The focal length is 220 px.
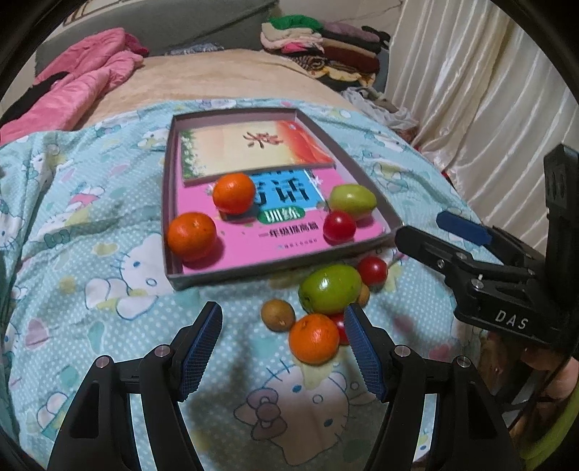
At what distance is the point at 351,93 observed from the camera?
1.208m

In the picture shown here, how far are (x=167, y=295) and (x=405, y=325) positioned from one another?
0.687 ft

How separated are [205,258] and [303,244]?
0.090 meters

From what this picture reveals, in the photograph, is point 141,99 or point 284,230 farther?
point 141,99

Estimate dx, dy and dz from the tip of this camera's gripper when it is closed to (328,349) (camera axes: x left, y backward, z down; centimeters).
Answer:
(-3.2, -1.5, 3.8)

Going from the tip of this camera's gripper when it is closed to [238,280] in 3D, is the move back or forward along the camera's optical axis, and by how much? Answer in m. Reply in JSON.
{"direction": "forward", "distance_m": 0.035}

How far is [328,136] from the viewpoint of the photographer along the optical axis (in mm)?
304

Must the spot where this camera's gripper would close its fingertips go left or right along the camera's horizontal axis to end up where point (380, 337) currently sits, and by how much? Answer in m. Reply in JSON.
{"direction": "right", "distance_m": 0.041}

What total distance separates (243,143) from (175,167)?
0.329ft

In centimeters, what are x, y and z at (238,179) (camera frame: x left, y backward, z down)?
(4.2, -19.6, -6.2)

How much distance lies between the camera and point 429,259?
11.2cm

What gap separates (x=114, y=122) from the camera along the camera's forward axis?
283 mm

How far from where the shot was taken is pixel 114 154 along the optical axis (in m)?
0.240

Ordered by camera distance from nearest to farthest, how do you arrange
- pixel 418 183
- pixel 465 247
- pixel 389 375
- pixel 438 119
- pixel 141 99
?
pixel 389 375
pixel 465 247
pixel 418 183
pixel 141 99
pixel 438 119

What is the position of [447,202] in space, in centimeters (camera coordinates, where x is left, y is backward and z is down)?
(-29.8, -32.4, -8.3)

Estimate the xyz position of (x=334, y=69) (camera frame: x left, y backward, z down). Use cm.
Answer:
(-35.8, -119.9, -127.8)

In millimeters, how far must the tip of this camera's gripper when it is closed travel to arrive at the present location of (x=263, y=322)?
44

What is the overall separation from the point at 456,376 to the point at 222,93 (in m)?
0.619

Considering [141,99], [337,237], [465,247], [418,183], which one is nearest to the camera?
[337,237]

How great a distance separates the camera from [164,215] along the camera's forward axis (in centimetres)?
17.4

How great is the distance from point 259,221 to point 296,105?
357mm

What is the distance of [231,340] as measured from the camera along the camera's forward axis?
0.152m

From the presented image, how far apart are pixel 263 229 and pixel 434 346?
21.3 centimetres

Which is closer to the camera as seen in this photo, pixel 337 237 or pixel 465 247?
pixel 337 237

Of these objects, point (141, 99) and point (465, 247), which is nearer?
point (465, 247)

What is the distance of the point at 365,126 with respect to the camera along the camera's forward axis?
1.488ft

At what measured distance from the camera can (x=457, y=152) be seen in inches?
40.20
